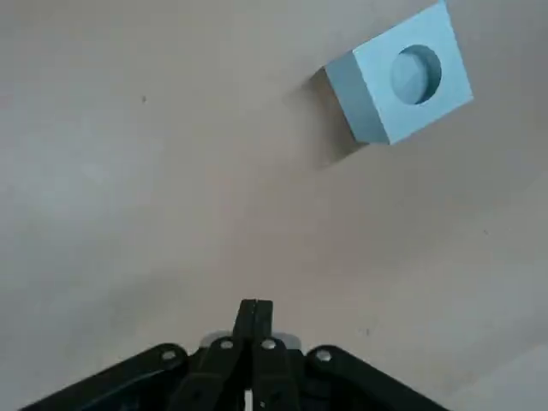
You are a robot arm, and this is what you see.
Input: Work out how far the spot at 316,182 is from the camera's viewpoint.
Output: Looks like 38.7cm.
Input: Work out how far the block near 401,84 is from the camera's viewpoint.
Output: Looks like 30.3cm.
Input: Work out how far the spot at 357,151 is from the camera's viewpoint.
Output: Looks like 38.4cm.
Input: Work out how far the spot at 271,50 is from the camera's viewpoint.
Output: Looks like 34.3cm.
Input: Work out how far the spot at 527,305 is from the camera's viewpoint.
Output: Looks like 48.0cm.
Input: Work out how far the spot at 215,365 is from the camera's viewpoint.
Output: Looks like 9.7cm.
